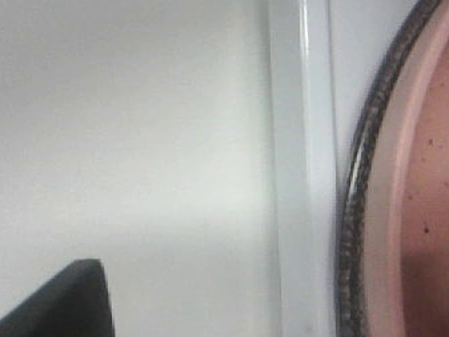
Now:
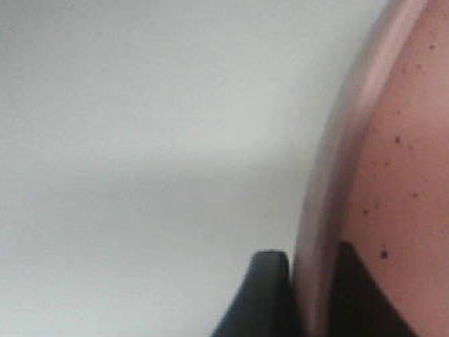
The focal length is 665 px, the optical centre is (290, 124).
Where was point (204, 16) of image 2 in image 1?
[46, 187]
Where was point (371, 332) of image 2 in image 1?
on the gripper
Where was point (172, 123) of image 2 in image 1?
[9, 292]
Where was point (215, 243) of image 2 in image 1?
out of view
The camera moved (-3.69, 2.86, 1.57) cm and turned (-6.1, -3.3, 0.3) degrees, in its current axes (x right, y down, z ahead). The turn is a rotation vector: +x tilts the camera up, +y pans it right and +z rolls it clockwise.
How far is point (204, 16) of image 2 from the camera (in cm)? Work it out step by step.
Same point in image 1: (46, 187)
Lens distortion: small
With the camera's turn undone = (46, 187) rotated by (6.1, 3.3, -0.3) degrees = (90, 117)
Shift in x = 90 - 204 = -114 px
Pixels from centre = 90 - 290 = -200 px
Depth = (focal length × move right - pixels from centre × move ahead) / shift = (665 × (-3.69) - (-200) × 1.57) / (-114) = (-2453.85 - (-314)) / (-114) = -2139.85 / (-114) = 18.8 cm
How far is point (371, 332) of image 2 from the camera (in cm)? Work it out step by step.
Same point in image 1: it moves with the camera, so can't triangulate
Depth ≈ 8.8 cm
